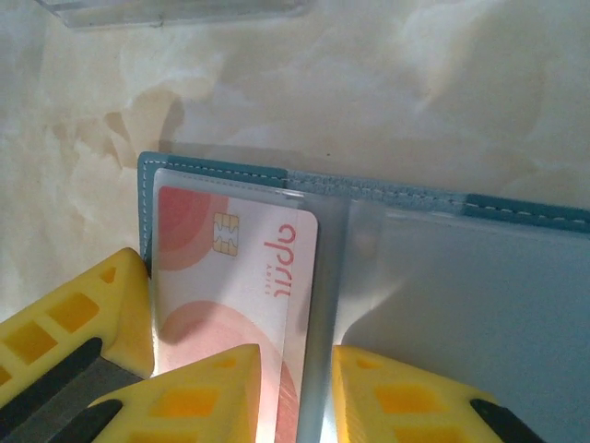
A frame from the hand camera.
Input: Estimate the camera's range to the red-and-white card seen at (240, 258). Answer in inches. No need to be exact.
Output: 4 in
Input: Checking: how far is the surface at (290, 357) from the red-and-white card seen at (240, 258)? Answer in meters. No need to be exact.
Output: 0.03 m
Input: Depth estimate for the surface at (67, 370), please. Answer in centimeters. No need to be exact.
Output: 8 cm
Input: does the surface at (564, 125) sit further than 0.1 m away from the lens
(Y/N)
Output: N
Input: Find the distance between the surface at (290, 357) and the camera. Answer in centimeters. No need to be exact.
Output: 10 cm
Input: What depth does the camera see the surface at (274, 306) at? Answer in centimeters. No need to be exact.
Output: 10 cm
